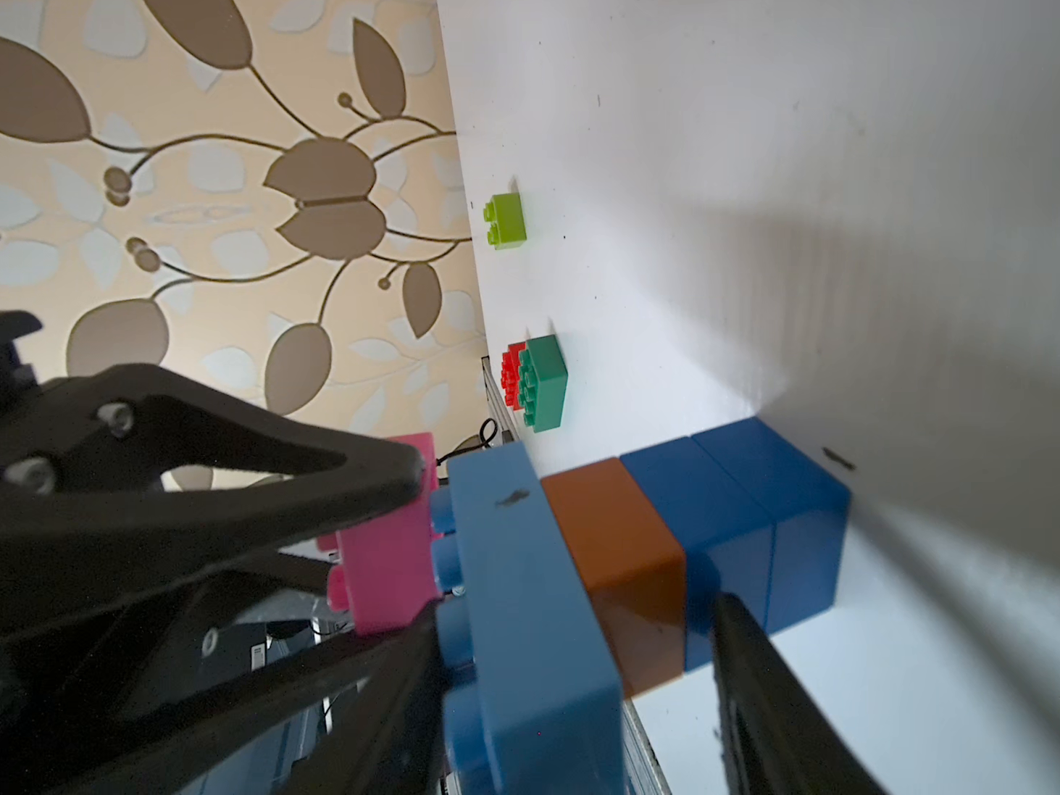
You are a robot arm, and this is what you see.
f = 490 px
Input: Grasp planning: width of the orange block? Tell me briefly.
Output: Approximately 0.018 m.
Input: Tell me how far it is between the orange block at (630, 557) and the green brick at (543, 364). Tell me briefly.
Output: About 0.211 m.
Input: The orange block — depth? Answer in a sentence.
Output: The camera is 0.082 m from the orange block.
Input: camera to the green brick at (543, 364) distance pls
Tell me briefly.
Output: Looks like 0.290 m.
